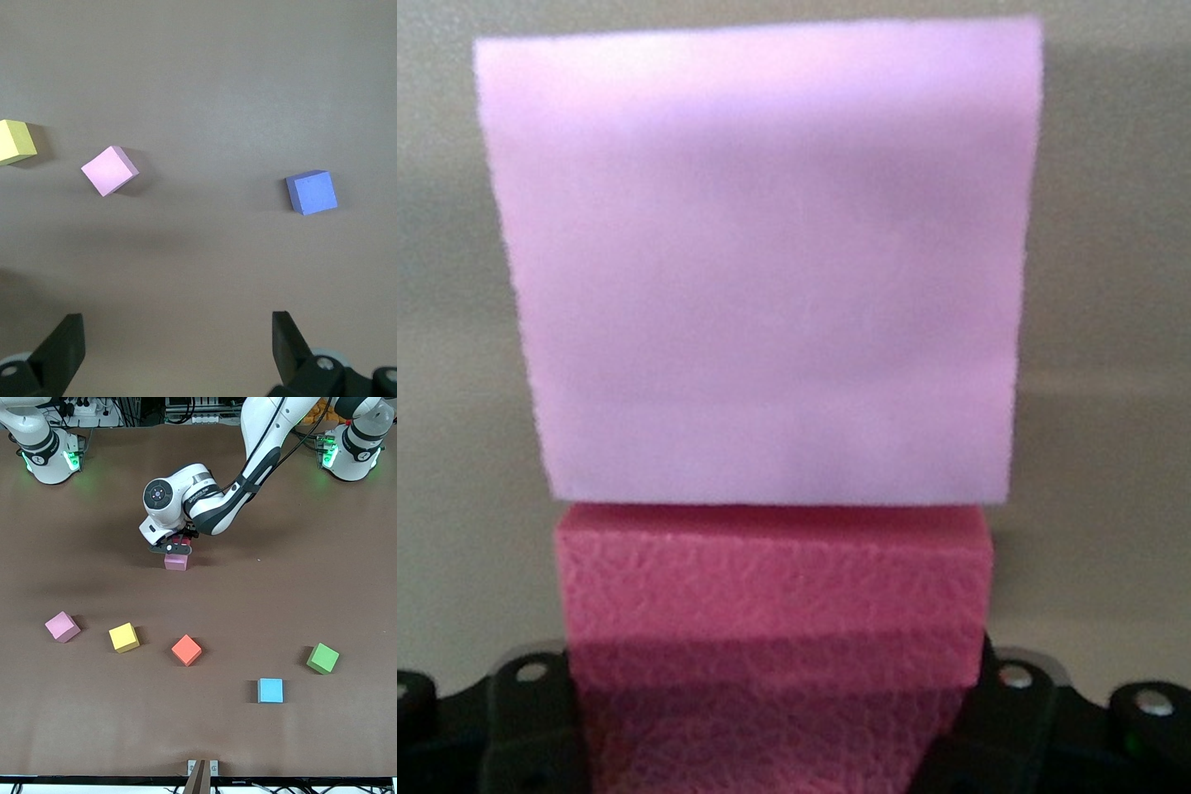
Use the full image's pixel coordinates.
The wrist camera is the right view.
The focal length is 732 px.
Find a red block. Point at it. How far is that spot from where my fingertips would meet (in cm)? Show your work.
Where the fingertips would meet: pixel (794, 626), depth: about 16.4 cm
Red block: pixel (777, 625), depth: about 9.9 cm
Forward = object depth - fingertip depth = 9.9 - 16.4 = -6.5 cm
Right of the fingertips: about 0.2 cm
Down from the fingertips: about -2.5 cm
Straight-line distance = sqrt(forward^2 + right^2 + down^2) = sqrt((-6.5)^2 + 0.2^2 + (-2.5)^2) = 7.0 cm
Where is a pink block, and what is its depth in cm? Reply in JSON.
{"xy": [768, 268], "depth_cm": 8.1}
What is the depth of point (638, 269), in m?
0.082
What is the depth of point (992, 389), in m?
0.087
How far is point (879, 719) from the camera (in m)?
0.105
